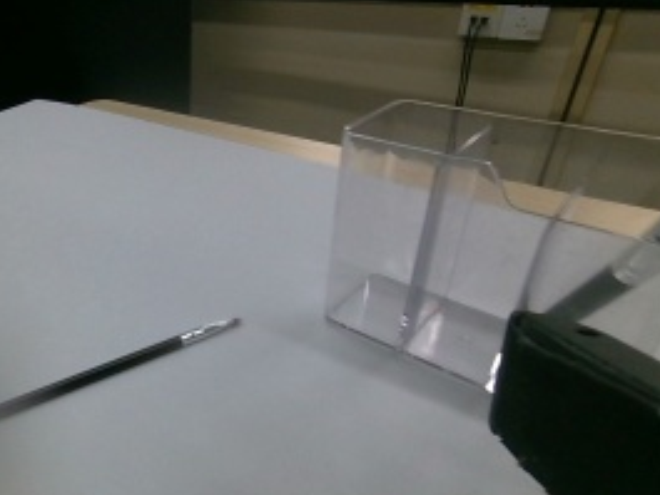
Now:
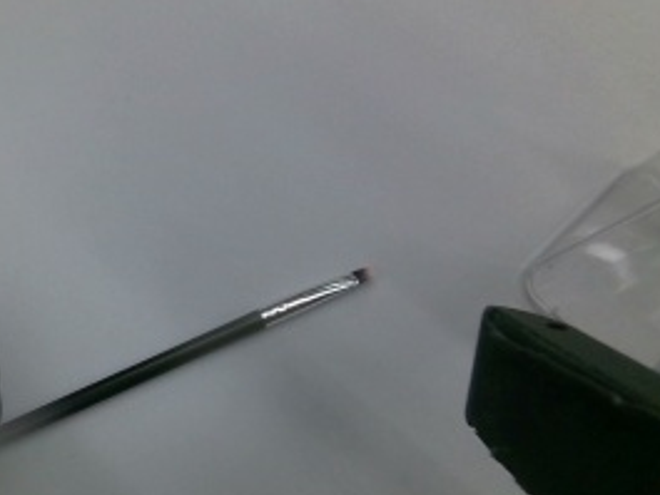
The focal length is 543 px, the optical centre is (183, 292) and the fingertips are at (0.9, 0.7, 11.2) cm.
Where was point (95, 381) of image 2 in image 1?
[63, 378]
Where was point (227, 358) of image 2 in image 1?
[159, 364]
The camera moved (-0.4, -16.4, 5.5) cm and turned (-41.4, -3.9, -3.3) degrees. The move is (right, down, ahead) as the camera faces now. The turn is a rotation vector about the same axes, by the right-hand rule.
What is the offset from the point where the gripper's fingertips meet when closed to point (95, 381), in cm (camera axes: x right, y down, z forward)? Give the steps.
Match in image 1: (63, 378)
Lens distortion: small
Corrected for the turn = (63, 378) rotated by (41.4, 3.9, 3.3) degrees = (93, -59)
Parallax in y = -59 - 381 = -440 px
Pixels from centre = -59 - 292 = -351 px
Depth = (focal length × move down - pixels from centre × move ahead) / parallax = (543 × (-16.4) - (-351) × 5.5) / (-440) = (-8905.2 - (-1930.5)) / (-440) = -6974.7 / (-440) = 15.9 cm
Right of the camera = (x - centre x) × depth / focal length = (95 - 183) × 15.9 / 543 = -2.6 cm
Down from the camera = (y - centre y) × depth / focal length = (381 - 292) × 15.9 / 543 = 2.6 cm
From the fingertips = (right, down, depth) - fingertips = (-2.6, 2.6, 15.9) - (0.9, 0.7, 11.2) = (-3.5, 1.9, 4.7) cm
Would closing now pinch that exact spot? no
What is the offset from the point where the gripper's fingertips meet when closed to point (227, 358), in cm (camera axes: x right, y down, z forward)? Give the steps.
Match in image 1: (159, 364)
Lens distortion: small
Corrected for the turn = (159, 364) rotated by (41.4, 3.9, 3.3) degrees = (205, -73)
Parallax in y = -73 - 358 = -431 px
Pixels from centre = -73 - 292 = -365 px
Depth = (focal length × move down - pixels from centre × move ahead) / parallax = (543 × (-16.4) - (-365) × 5.5) / (-431) = (-8905.2 - (-2007.5)) / (-431) = -6897.7 / (-431) = 16.0 cm
Right of the camera = (x - centre x) × depth / focal length = (227 - 183) × 16.0 / 543 = 1.3 cm
Down from the camera = (y - centre y) × depth / focal length = (358 - 292) × 16.0 / 543 = 1.9 cm
From the fingertips = (right, down, depth) - fingertips = (1.3, 1.9, 16.0) - (0.9, 0.7, 11.2) = (0.4, 1.2, 4.8) cm
Would closing now pinch that exact spot? no
